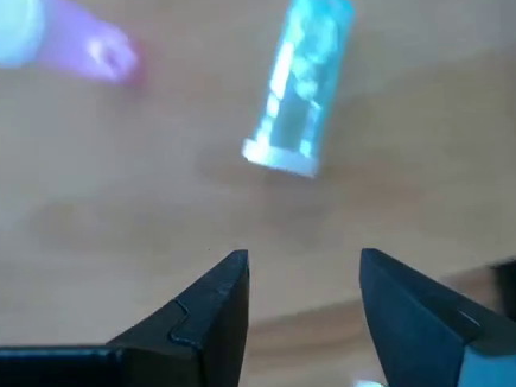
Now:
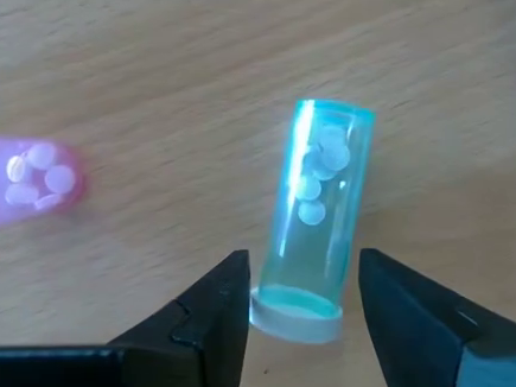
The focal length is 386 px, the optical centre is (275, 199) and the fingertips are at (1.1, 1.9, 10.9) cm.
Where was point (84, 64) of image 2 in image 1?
out of view
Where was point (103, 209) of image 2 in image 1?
[157, 87]
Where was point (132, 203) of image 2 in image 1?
[176, 82]
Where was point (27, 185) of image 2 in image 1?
[104, 63]
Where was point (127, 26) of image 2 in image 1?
out of view
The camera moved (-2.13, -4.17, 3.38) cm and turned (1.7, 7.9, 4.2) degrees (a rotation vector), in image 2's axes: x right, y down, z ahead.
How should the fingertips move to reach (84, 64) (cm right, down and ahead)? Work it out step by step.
Same point in image 1: out of view, so can't triangulate
Depth by eye ≈ 11.7 cm
Right of the camera = (x − centre x) × depth ÷ focal length = (84 − 275) × 11.7 ÷ 386 = -5.8 cm
Down from the camera = (y − centre y) × depth ÷ focal length = (64 − 199) × 11.7 ÷ 386 = -4.1 cm
From the fingertips = (right, down, depth) − fingertips = (-5.8, -4.1, 11.7) − (1.1, 1.9, 10.9) = (-6.9, -6.0, 0.8) cm
Between the fingers? no
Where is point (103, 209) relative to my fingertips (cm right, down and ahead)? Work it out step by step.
Same point in image 1: (157, 87)
Lens distortion: small
Without the rotation = (157, 87) rotated by (-1.7, -7.9, -4.2) degrees = (89, 105)
Shift in y = 105 − 209 = -104 px
Pixels from centre = 105 − 199 = -94 px
Depth = (focal length × move down − pixels from centre × move ahead) ÷ shift = (386 × (-4.17) − (-94) × 3.38) ÷ (-104) = (-1609.62 − (-317.72)) ÷ (-104) = -1291.9 ÷ (-104) = 12.4 cm
Right of the camera = (x − centre x) × depth ÷ focal length = (103 − 275) × 12.4 ÷ 386 = -5.5 cm
Down from the camera = (y − centre y) × depth ÷ focal length = (209 − 199) × 12.4 ÷ 386 = 0.3 cm
From the fingertips = (right, down, depth) − fingertips = (-5.5, 0.3, 12.4) − (1.1, 1.9, 10.9) = (-6.6, -1.6, 1.5) cm
Between the fingers? no
